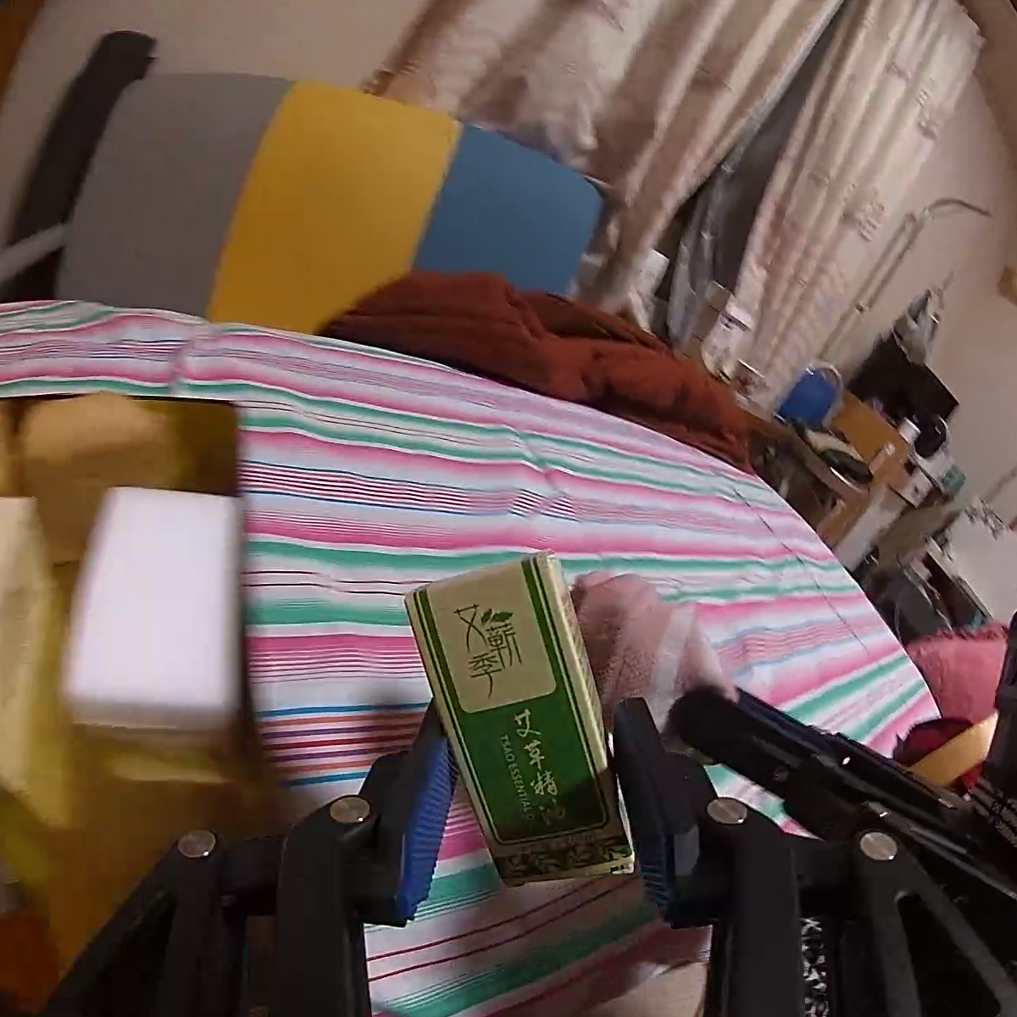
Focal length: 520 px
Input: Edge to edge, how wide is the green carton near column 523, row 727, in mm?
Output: 33
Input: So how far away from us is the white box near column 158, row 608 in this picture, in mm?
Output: 143
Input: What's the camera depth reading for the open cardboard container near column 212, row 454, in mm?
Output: 219
